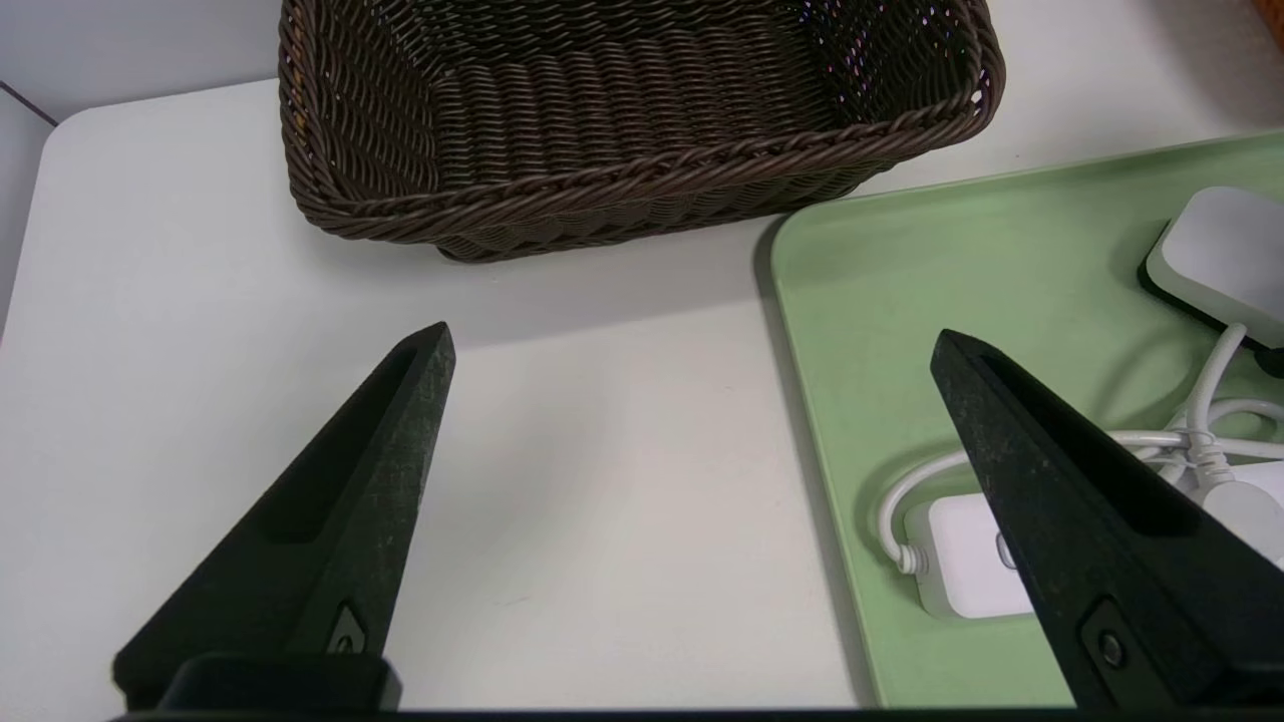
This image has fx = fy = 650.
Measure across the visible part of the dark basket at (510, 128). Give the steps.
Physical size: about 28.3 cm
Edges: (283, 130), (978, 130)
Apparent size = 978 - 283 = 695 px
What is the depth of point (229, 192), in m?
0.388
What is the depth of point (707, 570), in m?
0.295
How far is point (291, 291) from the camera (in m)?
0.361
